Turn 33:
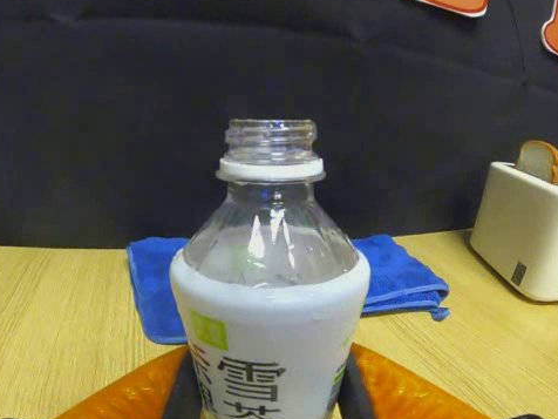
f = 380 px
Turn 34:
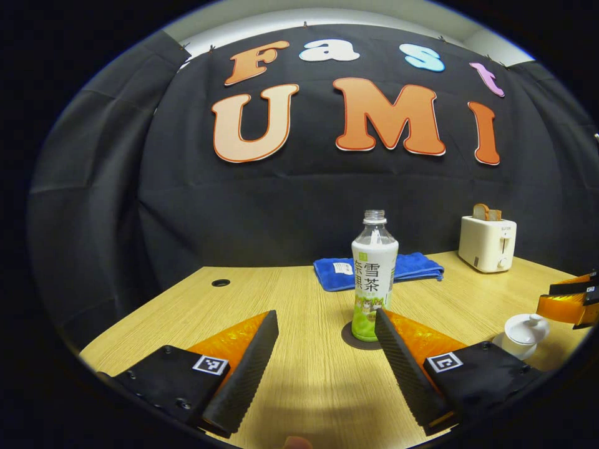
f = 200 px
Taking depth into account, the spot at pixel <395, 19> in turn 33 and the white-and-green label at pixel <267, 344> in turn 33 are 435 millimetres apart.
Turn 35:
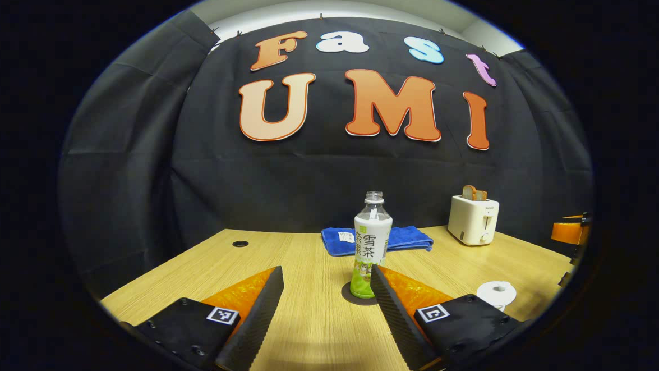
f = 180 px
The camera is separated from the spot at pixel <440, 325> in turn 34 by 208 millimetres.
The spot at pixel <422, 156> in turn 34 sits 487 millimetres from the camera.
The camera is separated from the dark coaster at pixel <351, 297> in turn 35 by 245 millimetres.
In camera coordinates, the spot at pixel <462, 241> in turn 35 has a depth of 431 millimetres.
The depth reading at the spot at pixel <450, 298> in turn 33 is 387 millimetres.
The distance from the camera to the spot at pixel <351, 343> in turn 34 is 221 millimetres.
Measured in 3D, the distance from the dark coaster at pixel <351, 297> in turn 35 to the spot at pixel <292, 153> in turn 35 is 480 millimetres.
